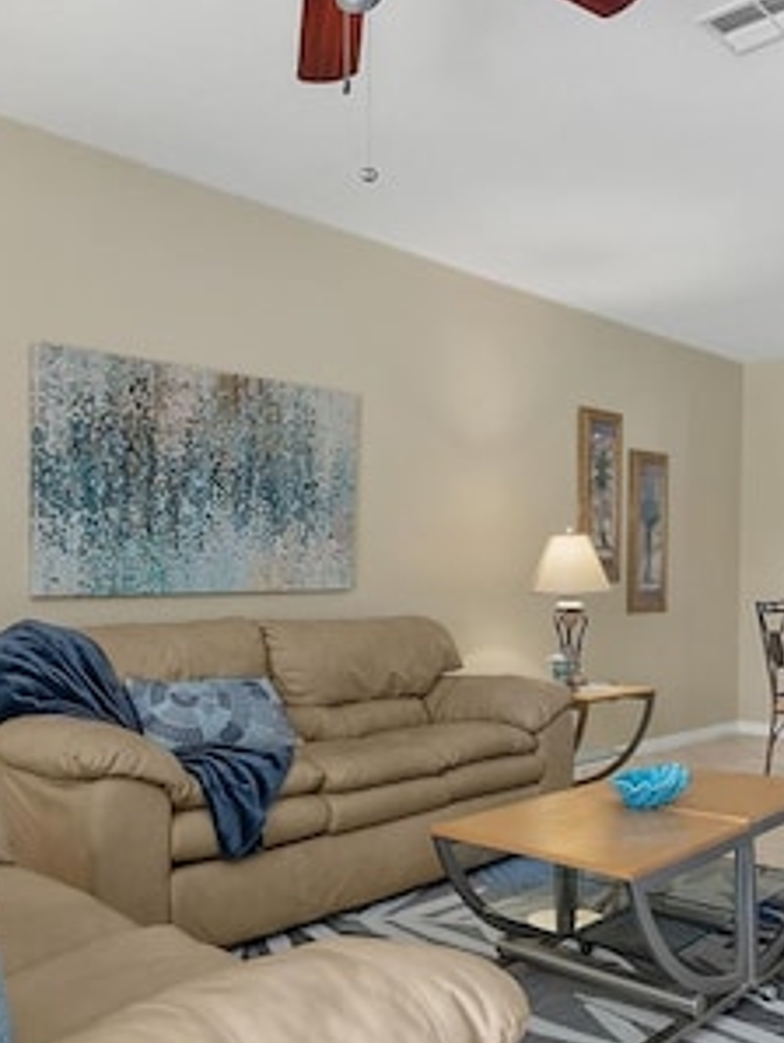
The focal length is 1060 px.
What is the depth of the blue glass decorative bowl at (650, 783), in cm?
284.2
